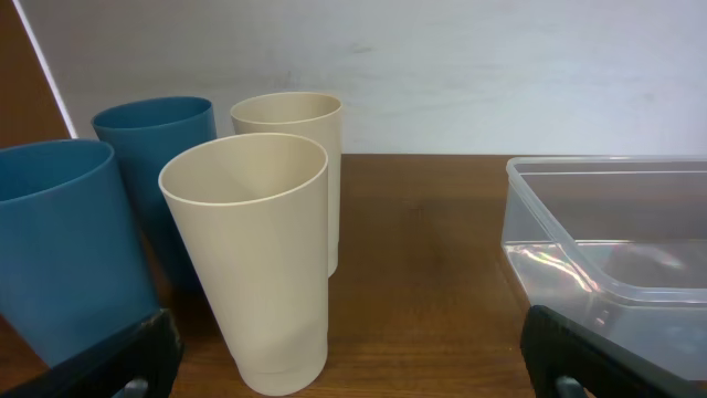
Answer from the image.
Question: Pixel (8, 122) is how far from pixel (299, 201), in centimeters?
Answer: 65 cm or so.

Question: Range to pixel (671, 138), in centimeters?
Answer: Estimated at 60 cm.

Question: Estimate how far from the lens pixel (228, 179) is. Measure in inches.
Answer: 9 in, roughly.

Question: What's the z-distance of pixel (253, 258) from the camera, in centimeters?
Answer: Estimated at 18 cm.

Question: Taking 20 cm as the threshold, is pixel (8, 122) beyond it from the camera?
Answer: Yep

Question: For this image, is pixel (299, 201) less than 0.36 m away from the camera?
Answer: Yep

